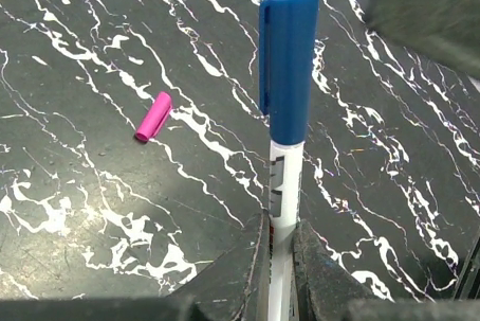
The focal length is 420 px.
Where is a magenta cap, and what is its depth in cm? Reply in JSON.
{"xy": [161, 109], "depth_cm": 32.1}
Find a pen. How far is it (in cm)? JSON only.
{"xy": [288, 15], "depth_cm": 9.7}
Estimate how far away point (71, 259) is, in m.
0.266
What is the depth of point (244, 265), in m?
0.101
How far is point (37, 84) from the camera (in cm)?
29.0
